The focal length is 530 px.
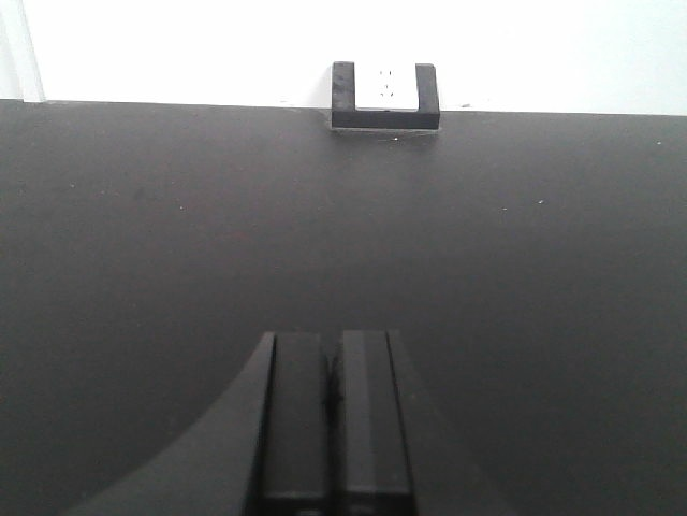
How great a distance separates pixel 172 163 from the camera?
580mm

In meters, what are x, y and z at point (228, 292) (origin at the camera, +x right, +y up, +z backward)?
(-0.074, -0.043, -0.382)

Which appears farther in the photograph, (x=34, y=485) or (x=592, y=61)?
(x=592, y=61)

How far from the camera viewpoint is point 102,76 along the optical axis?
76.0cm

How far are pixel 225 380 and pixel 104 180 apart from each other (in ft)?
1.03

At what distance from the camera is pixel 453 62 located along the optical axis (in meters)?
0.76

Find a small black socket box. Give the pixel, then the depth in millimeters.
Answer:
(385, 119), 711 millimeters

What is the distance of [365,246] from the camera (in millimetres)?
439

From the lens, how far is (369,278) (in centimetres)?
40.1

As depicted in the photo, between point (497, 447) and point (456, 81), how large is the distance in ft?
2.00

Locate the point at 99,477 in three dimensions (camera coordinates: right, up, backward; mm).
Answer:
(-110, -116, -255)

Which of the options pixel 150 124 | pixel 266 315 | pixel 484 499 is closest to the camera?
pixel 484 499

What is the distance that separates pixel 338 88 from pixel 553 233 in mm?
376

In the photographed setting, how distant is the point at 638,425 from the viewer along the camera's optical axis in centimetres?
28.9

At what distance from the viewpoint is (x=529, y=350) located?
1.108ft

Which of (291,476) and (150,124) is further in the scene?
(150,124)

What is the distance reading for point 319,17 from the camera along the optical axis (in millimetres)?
728

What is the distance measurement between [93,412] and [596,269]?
14.46 inches
